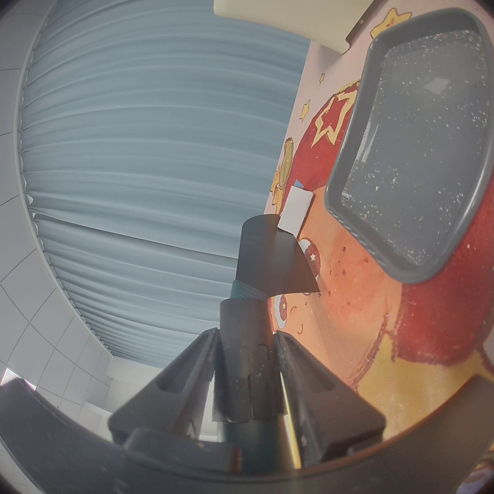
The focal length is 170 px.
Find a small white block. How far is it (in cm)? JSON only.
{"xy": [298, 198], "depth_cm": 17.9}
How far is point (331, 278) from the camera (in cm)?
12.6
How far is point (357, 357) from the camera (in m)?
0.08
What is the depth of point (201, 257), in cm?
111.5
